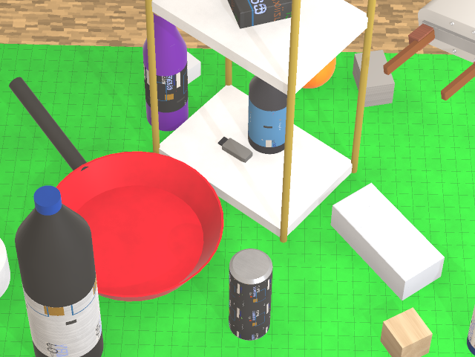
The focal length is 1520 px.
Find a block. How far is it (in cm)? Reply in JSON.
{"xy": [376, 79], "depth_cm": 216.7}
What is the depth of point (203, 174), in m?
2.087
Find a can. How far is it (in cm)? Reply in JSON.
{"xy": [250, 294], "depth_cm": 185.5}
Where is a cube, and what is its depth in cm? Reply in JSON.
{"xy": [406, 335], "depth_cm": 189.6}
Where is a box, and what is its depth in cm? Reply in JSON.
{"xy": [387, 241], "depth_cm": 198.5}
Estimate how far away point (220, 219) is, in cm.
200.9
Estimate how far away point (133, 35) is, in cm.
338.4
